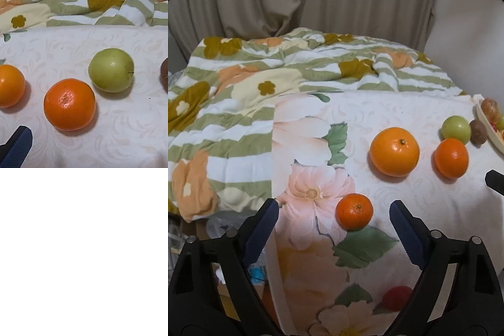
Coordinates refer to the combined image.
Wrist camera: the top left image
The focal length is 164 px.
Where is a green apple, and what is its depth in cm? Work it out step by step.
Pixel: (111, 70)
Opposite edges: (88, 70), (134, 70)
Apparent size = 134 - 88 = 46 px
True size ≈ 5.4 cm
Distance from the camera = focal length · true size / apparent size = 164 · 5.4 / 46 = 19.3 cm
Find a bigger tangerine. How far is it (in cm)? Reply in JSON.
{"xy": [69, 104], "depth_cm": 15.9}
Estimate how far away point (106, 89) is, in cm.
18.9
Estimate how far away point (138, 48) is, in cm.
25.3
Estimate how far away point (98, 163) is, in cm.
16.3
